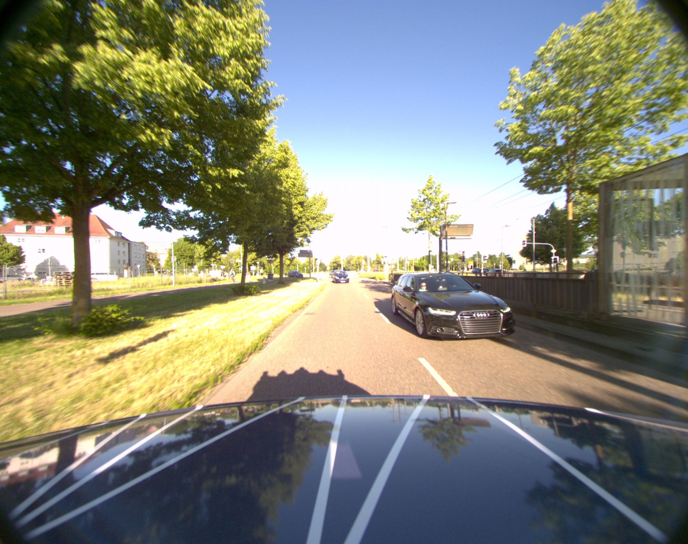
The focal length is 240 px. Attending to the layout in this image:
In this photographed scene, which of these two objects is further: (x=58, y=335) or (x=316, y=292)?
(x=316, y=292)

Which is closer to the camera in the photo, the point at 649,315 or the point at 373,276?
the point at 649,315

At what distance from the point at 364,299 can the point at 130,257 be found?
97.9 m

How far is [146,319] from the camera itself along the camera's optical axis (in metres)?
8.79

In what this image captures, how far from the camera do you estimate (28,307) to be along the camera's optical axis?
11.7m

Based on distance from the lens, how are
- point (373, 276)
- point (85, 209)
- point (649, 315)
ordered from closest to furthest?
1. point (649, 315)
2. point (85, 209)
3. point (373, 276)

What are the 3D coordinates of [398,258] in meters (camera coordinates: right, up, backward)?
(13.20, 4.12, -59.90)

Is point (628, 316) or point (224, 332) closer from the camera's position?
point (628, 316)

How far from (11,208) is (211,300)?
24.8 feet

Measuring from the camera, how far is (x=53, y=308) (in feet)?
37.1

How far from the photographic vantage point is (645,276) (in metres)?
4.12

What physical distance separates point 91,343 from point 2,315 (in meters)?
8.29

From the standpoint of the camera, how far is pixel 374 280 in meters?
33.0

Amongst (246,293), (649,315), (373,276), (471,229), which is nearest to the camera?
(649,315)

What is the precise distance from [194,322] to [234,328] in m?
1.99

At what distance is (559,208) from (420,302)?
60144 millimetres

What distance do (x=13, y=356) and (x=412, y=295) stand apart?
9.00m

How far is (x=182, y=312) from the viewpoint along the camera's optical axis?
1029 cm

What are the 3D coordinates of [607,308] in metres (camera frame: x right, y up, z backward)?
(5.10, -0.65, -4.69)

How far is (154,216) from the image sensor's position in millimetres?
7930

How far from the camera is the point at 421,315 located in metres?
5.81

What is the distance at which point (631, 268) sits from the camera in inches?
169

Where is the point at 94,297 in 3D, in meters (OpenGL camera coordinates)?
(-15.55, -1.43, -14.96)
